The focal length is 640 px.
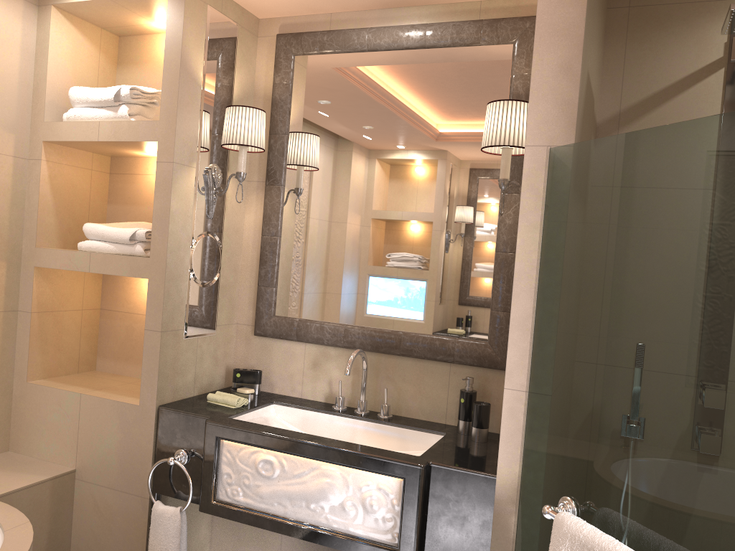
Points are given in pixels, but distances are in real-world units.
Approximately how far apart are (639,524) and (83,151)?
3.24 meters

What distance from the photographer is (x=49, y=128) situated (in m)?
2.63

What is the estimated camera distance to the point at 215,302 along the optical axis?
2.69 m

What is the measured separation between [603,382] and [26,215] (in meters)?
2.98

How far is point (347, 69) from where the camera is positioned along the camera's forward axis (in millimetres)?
2638

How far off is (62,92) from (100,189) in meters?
0.45

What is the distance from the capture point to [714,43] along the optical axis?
2.14m

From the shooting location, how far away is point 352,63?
8.62ft

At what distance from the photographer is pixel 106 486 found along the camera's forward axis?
2500mm

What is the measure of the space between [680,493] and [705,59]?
224cm

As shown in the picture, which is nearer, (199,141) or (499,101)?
(499,101)

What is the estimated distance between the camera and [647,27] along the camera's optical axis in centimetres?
222

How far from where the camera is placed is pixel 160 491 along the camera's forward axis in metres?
2.40

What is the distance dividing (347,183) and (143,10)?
1.09 m

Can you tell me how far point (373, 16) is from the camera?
261 centimetres

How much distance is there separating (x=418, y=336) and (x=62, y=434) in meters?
1.50

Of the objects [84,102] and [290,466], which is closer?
[290,466]

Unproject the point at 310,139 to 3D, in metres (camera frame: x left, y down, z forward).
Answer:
(0.24, -0.58, 2.70)

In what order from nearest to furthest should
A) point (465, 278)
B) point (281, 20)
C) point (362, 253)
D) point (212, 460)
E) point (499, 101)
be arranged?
1. point (499, 101)
2. point (212, 460)
3. point (465, 278)
4. point (362, 253)
5. point (281, 20)

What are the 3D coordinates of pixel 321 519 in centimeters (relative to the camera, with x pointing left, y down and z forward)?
(15, 81, 211)

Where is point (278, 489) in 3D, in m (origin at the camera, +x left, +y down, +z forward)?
(0.30, 0.73, 2.18)

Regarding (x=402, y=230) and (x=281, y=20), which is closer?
(x=402, y=230)

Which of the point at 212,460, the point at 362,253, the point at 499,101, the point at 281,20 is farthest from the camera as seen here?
the point at 281,20
